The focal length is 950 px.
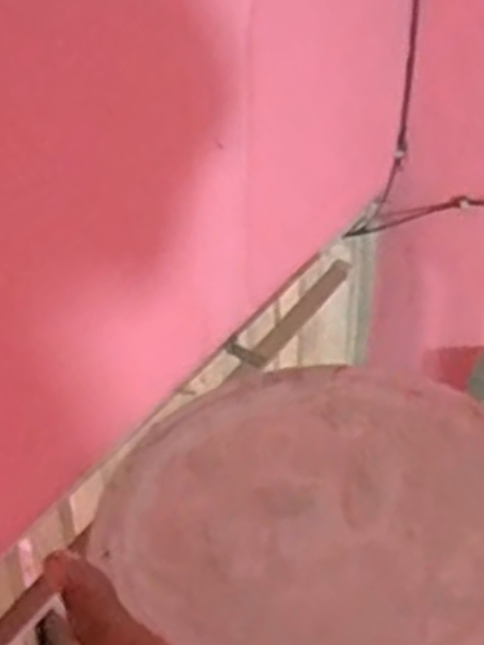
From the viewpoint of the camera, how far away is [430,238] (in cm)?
121.7

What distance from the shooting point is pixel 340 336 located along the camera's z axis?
1.326 m

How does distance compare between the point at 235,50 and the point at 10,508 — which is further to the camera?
the point at 235,50

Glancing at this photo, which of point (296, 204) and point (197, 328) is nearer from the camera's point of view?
point (197, 328)

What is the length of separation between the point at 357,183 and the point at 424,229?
15.1 cm

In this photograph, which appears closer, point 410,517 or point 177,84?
point 410,517

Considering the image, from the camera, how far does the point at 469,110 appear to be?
1.102m

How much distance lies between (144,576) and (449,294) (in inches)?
37.52

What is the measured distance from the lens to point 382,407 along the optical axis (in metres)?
0.424

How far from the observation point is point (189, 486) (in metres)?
0.391

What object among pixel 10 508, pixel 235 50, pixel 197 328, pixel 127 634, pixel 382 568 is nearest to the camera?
pixel 127 634

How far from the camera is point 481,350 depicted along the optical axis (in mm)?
1236

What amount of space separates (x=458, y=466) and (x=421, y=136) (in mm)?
823

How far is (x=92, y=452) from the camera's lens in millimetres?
762

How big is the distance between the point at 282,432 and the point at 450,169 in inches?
31.92

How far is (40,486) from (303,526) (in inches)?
14.99

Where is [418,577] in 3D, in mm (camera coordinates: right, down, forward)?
(65, 94, 346)

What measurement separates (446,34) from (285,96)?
202 millimetres

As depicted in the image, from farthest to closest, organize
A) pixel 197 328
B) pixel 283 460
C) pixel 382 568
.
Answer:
pixel 197 328 → pixel 283 460 → pixel 382 568

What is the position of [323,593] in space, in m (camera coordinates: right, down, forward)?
(0.030, 0.099, 0.344)

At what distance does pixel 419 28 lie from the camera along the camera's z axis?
3.559 feet

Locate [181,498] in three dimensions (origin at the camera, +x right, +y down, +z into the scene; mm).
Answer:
(-24, 72, 386)

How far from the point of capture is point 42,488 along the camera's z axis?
27.96 inches
